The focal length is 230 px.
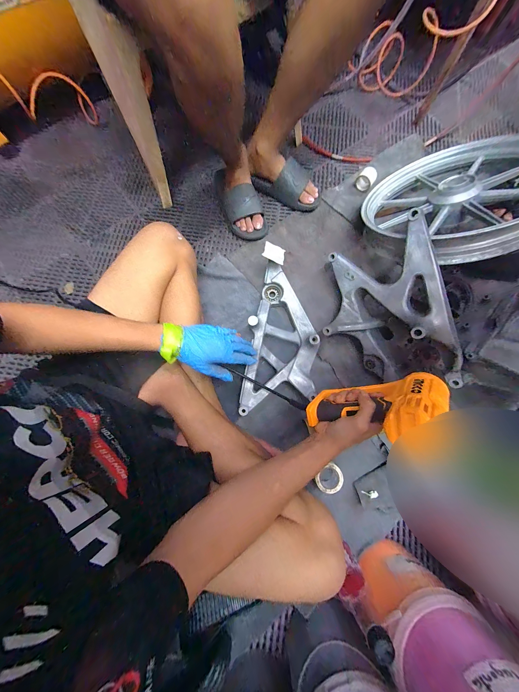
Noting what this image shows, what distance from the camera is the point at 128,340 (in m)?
0.372

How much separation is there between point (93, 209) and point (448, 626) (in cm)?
116.0

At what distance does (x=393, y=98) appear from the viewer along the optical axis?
29.69 inches

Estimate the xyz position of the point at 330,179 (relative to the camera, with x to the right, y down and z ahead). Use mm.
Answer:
(220, -513, 700)

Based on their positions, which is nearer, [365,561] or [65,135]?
[365,561]

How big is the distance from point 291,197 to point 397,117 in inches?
19.70

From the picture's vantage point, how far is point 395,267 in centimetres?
60.3

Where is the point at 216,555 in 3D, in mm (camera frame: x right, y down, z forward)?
(-57, 278, 302)

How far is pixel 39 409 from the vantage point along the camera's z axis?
27.8cm

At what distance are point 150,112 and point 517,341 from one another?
0.921m

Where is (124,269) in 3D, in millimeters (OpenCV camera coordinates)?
(-274, -155, 461)

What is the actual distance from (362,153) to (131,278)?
79.9 centimetres

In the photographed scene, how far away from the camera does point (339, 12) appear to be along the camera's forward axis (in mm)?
374

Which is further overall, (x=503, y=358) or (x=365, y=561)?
(x=365, y=561)

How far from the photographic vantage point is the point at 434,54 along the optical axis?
0.647 meters

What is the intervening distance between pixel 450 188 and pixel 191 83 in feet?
2.002

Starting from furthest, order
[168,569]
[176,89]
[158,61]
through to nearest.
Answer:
[176,89] → [158,61] → [168,569]

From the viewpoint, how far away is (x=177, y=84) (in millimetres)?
497

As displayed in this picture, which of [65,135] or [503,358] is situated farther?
[65,135]

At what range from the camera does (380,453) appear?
527mm

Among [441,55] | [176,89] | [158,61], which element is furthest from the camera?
[441,55]

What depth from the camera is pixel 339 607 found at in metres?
0.430

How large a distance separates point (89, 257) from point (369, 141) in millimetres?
936
